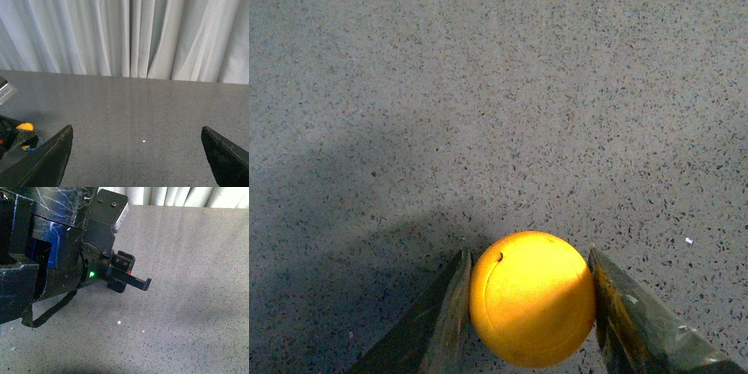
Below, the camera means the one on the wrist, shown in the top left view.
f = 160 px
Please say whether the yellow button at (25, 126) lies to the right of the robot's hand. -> no
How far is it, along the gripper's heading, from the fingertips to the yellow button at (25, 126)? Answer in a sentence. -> The forward distance from the fingertips along the approach axis to the yellow button at (25, 126) is 18.4 cm.
